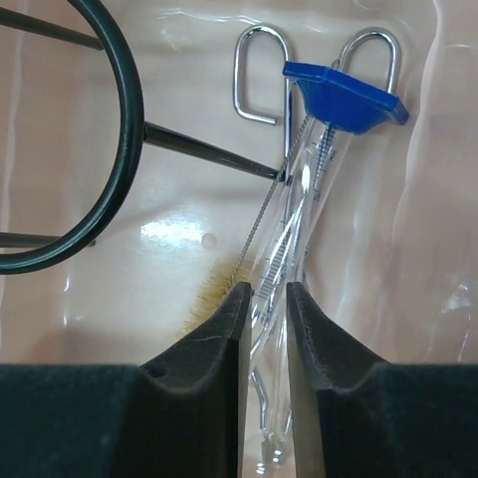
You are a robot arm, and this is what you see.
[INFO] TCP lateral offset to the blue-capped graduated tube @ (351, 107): Right 1.3 inches.
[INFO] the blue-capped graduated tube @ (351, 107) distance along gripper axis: 2.6 inches.
